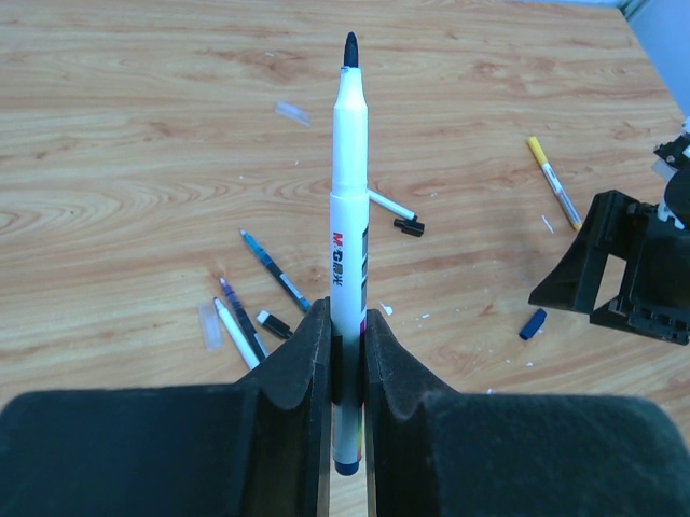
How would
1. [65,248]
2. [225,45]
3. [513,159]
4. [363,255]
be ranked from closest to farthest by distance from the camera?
[363,255] < [65,248] < [225,45] < [513,159]

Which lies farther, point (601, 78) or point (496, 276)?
point (601, 78)

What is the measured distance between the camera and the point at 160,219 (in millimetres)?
406

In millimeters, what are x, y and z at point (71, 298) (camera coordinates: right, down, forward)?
(-242, 32, 359)

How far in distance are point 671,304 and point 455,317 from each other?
188 mm

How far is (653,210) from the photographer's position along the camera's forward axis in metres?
0.32

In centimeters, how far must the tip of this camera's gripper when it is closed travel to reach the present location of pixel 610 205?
28.6

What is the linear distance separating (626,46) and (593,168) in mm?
326

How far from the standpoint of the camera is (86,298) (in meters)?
0.36

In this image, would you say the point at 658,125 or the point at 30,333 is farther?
the point at 658,125

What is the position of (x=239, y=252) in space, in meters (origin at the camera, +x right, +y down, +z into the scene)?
(-0.110, -0.010, 0.414)

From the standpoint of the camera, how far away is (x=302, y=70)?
1.720ft

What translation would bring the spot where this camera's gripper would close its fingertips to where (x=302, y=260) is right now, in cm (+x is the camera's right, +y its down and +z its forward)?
(-4.9, -2.1, 27.8)

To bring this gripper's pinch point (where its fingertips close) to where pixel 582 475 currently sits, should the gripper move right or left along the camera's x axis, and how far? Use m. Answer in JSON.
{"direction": "right", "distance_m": 0.017}

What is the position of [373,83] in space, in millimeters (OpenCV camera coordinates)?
(29, -233, 547)

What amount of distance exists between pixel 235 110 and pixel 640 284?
431mm

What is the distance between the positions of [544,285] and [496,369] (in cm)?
10.4

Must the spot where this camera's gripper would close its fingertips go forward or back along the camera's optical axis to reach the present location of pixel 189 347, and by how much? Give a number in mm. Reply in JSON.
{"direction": "forward", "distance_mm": 220}

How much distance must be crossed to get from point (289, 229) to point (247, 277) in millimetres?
67

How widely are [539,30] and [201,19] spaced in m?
0.53

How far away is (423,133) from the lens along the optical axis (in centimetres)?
53.6

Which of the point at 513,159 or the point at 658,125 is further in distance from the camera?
the point at 658,125

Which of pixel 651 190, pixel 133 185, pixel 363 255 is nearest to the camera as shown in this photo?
pixel 363 255

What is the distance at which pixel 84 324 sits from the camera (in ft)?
1.16

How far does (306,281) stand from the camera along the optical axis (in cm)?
42.0

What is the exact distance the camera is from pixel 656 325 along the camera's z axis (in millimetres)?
327

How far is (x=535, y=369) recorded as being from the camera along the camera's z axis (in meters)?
0.45
